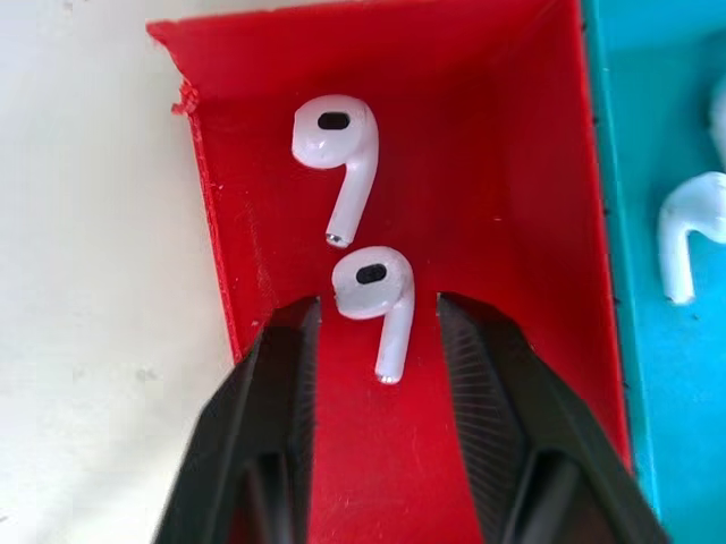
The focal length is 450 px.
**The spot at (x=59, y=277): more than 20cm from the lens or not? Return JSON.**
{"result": false}

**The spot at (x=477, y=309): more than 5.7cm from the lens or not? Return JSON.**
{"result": true}

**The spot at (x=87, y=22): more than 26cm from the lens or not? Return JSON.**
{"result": false}

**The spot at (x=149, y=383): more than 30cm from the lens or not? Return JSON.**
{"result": false}

